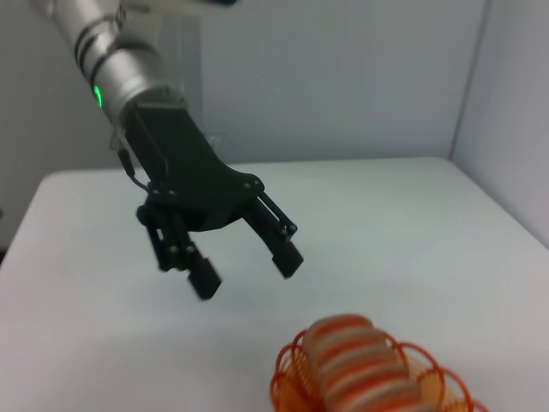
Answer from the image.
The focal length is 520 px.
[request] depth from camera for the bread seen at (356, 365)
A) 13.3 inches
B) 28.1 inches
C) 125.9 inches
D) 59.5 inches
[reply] A) 13.3 inches
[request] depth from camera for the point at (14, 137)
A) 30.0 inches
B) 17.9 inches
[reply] A) 30.0 inches
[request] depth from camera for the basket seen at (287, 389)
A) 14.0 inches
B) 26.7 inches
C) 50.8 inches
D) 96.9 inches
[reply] A) 14.0 inches
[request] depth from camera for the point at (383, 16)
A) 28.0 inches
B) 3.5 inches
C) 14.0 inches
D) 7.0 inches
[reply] A) 28.0 inches
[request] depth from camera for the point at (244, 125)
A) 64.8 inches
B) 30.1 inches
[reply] B) 30.1 inches
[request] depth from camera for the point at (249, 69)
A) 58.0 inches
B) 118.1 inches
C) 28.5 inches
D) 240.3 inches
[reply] C) 28.5 inches
